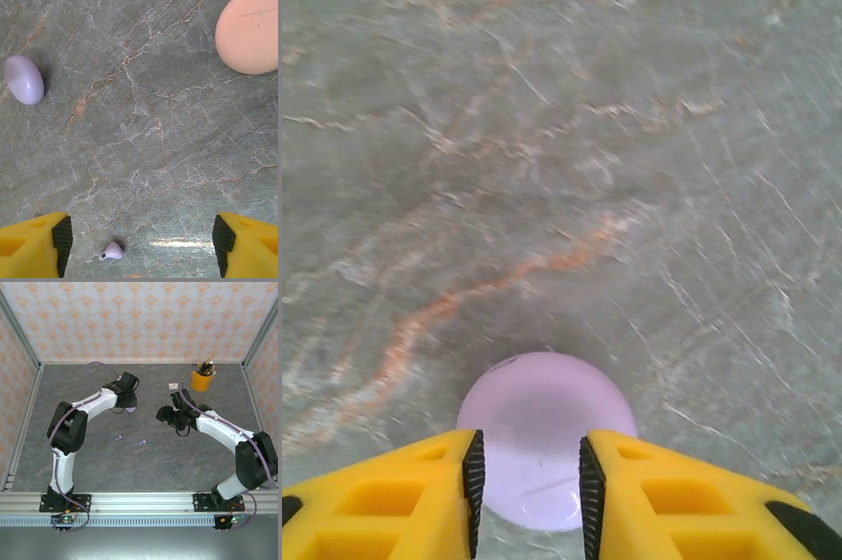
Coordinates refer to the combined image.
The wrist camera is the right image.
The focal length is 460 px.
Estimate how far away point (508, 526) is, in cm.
13.9
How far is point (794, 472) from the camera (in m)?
0.15
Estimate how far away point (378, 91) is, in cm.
14.2
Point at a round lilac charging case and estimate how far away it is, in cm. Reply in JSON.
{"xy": [547, 437], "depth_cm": 11.4}
